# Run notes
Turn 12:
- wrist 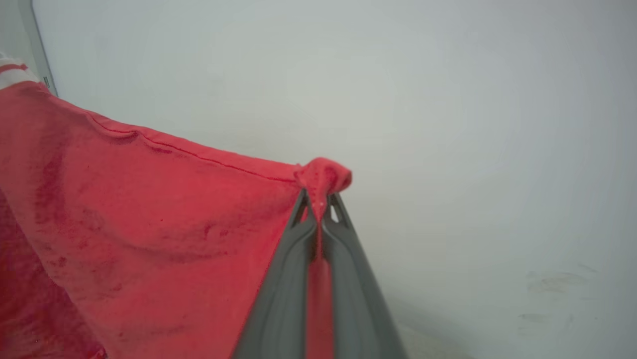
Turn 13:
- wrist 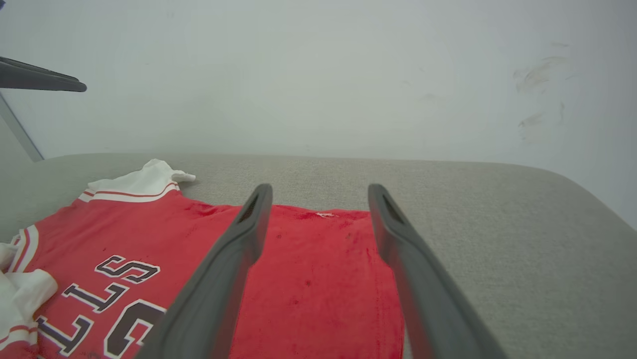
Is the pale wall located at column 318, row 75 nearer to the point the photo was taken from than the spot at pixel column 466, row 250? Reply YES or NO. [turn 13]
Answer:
NO
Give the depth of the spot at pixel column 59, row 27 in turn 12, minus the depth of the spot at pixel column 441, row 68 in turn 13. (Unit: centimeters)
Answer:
20.6cm
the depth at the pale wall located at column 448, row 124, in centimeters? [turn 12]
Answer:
about 38.4cm
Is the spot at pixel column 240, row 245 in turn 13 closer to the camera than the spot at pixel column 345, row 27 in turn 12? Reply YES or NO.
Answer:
YES
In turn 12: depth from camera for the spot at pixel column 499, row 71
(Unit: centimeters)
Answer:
about 33.3cm
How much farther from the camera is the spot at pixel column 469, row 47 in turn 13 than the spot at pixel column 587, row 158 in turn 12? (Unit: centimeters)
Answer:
12.1cm
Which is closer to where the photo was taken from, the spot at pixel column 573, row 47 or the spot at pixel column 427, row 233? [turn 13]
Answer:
the spot at pixel column 427, row 233
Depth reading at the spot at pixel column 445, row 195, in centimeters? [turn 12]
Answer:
about 43.0cm
